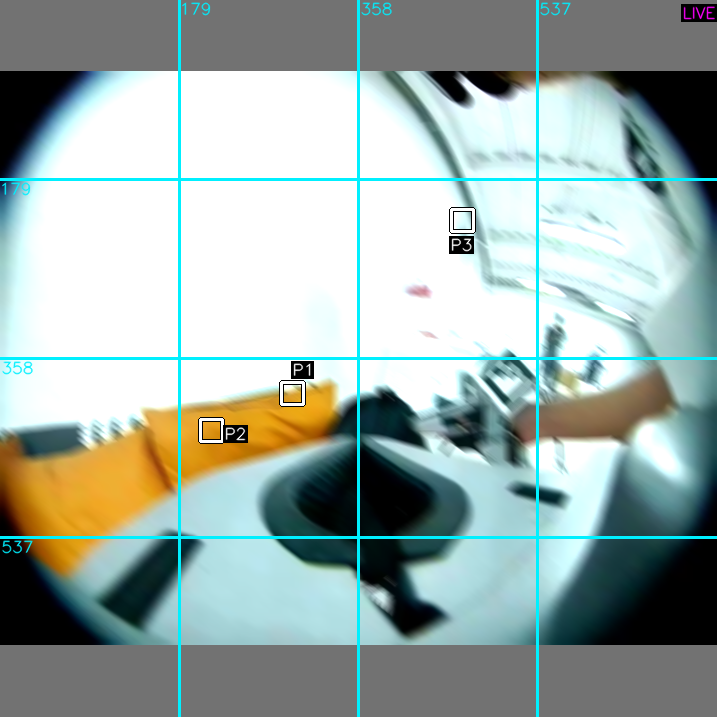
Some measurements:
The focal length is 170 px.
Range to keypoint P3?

207.6 cm

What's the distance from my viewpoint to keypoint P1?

52.9 cm

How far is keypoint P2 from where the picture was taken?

30.0 cm

